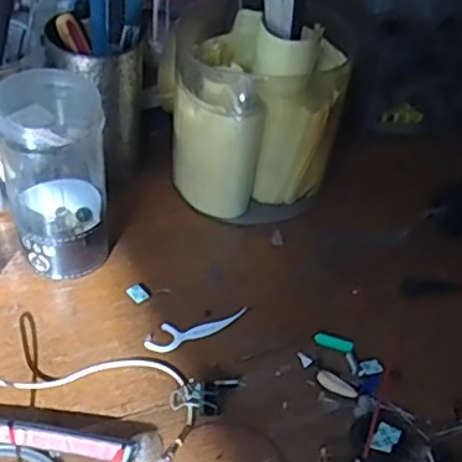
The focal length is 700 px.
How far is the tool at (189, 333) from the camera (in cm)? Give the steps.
Edge pixels: (144, 347), (247, 306)
Physical size parallel to the image plane ≈ 7.4 cm
Size in the image = √((247 − 144)² + (347 − 306)²) = 111 px
Distance from the camera = focal length × physical size ÷ size in the image = 700 × 7.4 ÷ 111 = 46.7 cm
